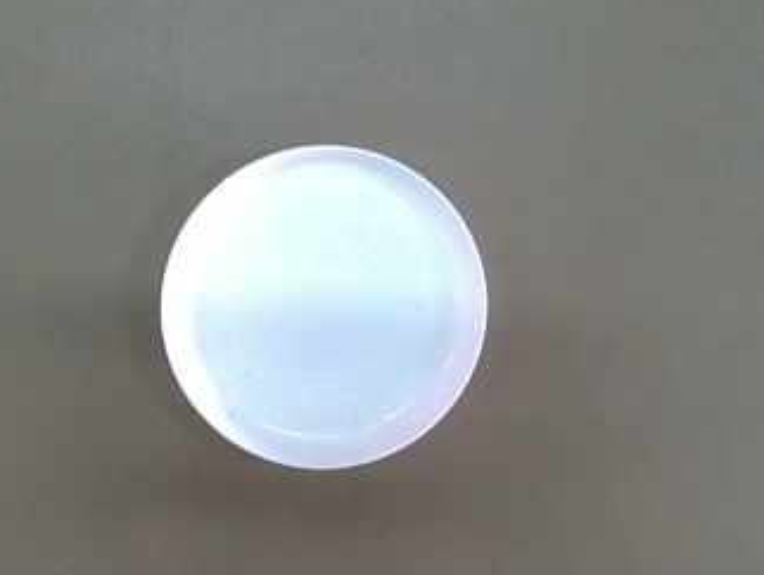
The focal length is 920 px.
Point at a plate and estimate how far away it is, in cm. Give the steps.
Location: (321, 286)
Endpoints: (162, 307), (485, 307)
Span in the image = 485 - 162 = 323 px
Real span ≈ 18.4 cm
Distance from the camera = focal length · real span / span in the image = 920 · 18.4 / 323 = 52.4 cm
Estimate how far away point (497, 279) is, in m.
0.53
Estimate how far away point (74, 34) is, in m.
0.49
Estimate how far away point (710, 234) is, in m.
0.53
